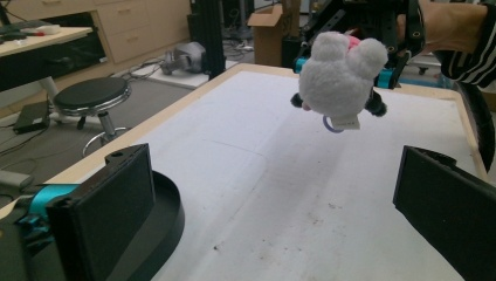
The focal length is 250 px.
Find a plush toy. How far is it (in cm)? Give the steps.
Position in the image: (343, 67)
Endpoints: (323, 113), (355, 39)
Apparent span = √((355 − 323)² + (113 − 39)²) = 81 px
Real span ≈ 5.2 cm
Depth = focal length × real span / apparent span = 250 × 5.2 / 81 = 16.0 cm
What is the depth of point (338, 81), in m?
0.156
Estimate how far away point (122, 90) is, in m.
1.143
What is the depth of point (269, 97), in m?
0.562
